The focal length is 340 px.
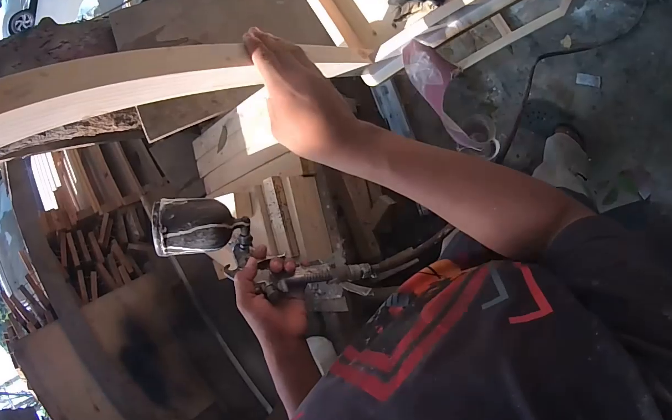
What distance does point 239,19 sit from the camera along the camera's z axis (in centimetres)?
118.1

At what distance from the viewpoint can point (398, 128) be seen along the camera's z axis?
1368 millimetres

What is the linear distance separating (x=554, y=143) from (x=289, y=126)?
0.72 m

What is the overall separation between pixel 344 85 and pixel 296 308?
1.18m

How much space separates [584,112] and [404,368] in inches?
49.57

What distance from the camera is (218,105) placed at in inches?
43.36

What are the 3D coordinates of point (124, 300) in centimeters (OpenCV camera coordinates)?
(-80.5, 34.3, 108.2)

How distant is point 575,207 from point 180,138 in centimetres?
151.5

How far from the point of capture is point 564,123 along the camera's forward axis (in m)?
1.03

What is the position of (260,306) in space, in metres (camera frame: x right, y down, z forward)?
(-0.095, 0.121, 0.410)

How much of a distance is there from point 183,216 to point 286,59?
0.24m

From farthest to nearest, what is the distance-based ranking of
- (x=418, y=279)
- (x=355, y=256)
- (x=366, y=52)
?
(x=355, y=256), (x=366, y=52), (x=418, y=279)

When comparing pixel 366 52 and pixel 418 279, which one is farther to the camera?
pixel 366 52

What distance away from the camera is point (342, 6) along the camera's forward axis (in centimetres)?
59.3

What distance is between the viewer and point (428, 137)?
4.621 ft

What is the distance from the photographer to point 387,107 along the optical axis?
1.35 meters

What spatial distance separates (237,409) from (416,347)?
4.544ft

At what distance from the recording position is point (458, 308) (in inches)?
9.86

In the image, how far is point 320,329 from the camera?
114.5 cm

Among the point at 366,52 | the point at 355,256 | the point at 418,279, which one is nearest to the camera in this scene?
the point at 418,279

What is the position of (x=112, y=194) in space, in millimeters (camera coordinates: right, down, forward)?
(-1084, -75, 1392)

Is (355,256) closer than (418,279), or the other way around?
(418,279)
